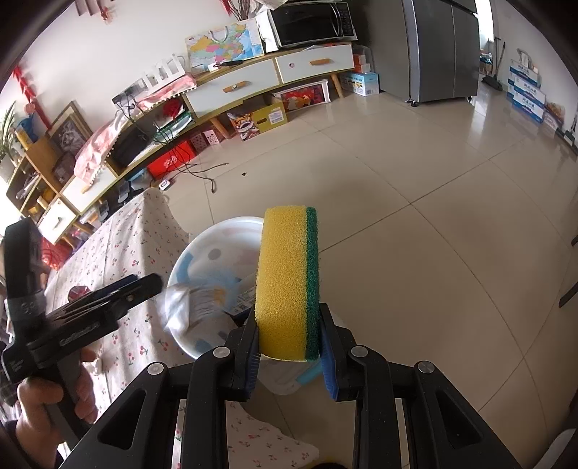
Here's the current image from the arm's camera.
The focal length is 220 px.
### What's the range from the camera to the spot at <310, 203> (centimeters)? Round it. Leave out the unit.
70

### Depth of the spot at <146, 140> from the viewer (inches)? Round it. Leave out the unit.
37

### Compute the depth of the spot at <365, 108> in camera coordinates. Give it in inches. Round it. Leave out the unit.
39

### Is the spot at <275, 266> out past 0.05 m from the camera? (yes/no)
yes

